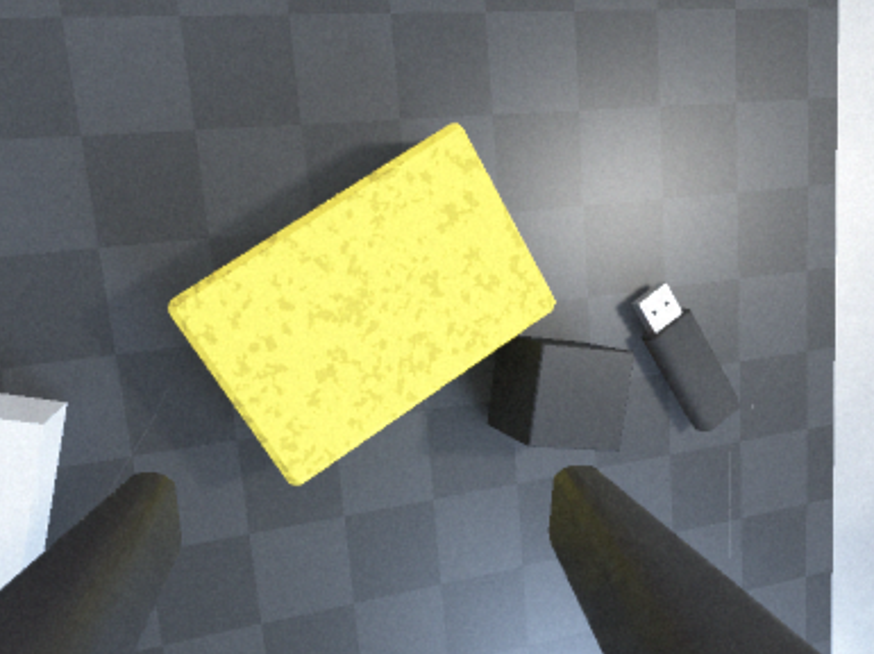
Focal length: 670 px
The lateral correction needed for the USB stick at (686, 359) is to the right.
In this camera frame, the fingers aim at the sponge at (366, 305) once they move up.
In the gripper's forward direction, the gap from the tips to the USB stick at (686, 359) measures 110 millimeters.
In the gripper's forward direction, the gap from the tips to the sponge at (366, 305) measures 74 millimeters.
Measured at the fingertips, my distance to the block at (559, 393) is 96 millimeters.
